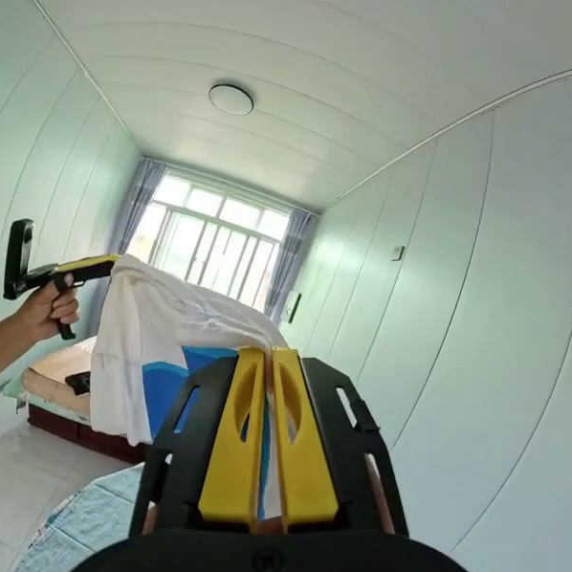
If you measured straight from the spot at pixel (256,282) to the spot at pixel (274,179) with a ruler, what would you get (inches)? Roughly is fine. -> About 64 inches, straight-line.
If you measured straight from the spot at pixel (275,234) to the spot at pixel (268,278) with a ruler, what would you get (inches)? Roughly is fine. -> About 30 inches, straight-line.
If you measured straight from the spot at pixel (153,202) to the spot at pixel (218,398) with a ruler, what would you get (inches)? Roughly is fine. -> About 186 inches, straight-line.
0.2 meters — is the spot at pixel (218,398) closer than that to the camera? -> yes
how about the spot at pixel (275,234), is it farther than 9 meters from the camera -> no
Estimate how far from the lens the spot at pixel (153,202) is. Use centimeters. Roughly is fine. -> 404 centimeters or so.
